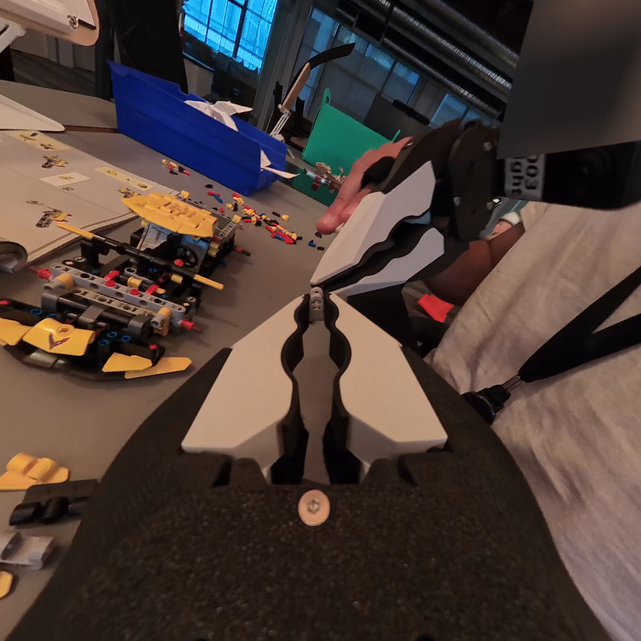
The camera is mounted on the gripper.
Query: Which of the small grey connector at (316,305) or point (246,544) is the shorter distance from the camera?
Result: point (246,544)
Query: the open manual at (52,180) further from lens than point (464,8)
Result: no
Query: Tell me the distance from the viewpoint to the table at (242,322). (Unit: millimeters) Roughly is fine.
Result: 265
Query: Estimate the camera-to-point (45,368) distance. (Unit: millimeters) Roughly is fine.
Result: 159
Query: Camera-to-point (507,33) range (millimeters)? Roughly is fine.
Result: 3873
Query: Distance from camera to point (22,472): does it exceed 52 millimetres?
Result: yes
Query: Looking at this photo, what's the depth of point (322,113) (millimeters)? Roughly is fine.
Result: 1294
